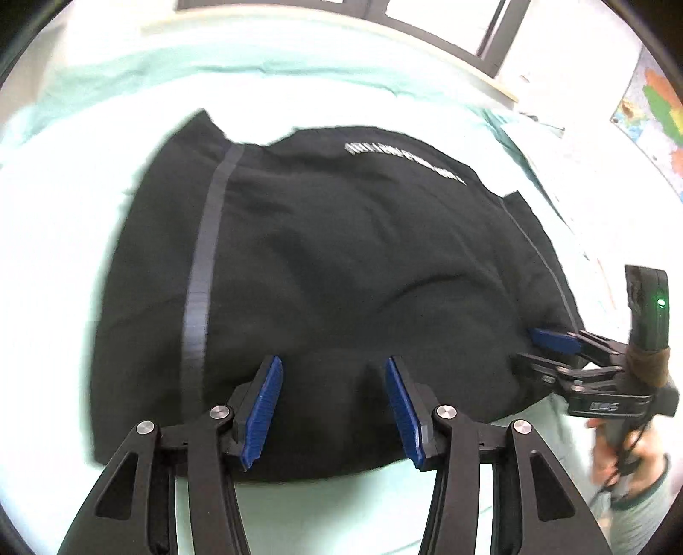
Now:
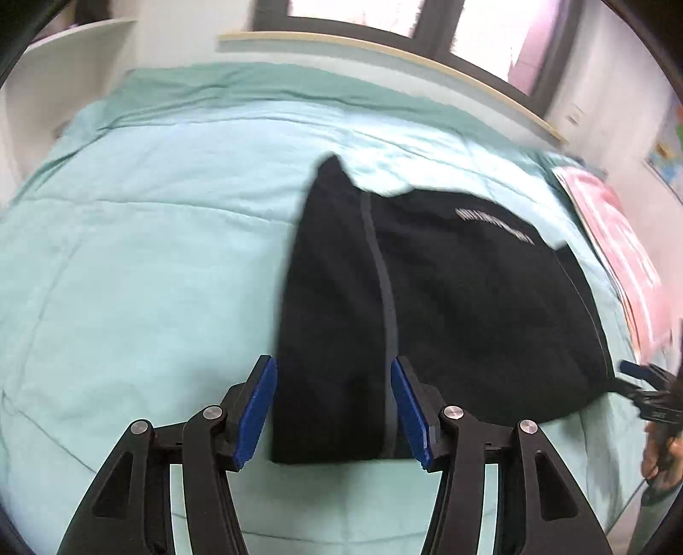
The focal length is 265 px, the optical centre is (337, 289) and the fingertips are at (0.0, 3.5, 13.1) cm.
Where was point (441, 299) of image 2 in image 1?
[293, 255]
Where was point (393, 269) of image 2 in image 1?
[228, 224]
